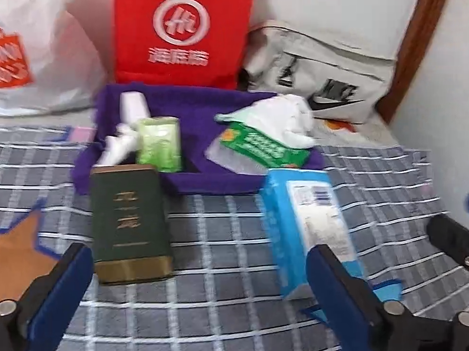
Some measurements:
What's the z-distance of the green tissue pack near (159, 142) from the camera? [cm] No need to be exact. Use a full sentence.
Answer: The green tissue pack near (159, 142) has a depth from the camera of 38 centimetres.
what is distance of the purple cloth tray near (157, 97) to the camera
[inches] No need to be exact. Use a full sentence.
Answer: In this image, the depth of the purple cloth tray near (157, 97) is roughly 20 inches.
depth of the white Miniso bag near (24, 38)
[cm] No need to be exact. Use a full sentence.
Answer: Seen from the camera, the white Miniso bag near (24, 38) lies at a depth of 32 centimetres.
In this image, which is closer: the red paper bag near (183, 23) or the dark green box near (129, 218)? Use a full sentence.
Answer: When the red paper bag near (183, 23) and the dark green box near (129, 218) are compared by distance to the camera, the closer is the dark green box.
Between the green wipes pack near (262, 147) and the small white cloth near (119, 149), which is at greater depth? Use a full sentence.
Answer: Of the pair the green wipes pack near (262, 147) and the small white cloth near (119, 149), the one farther out is the green wipes pack.
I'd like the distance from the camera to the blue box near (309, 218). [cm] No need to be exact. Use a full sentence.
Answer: The range from the camera to the blue box near (309, 218) is 31 centimetres.
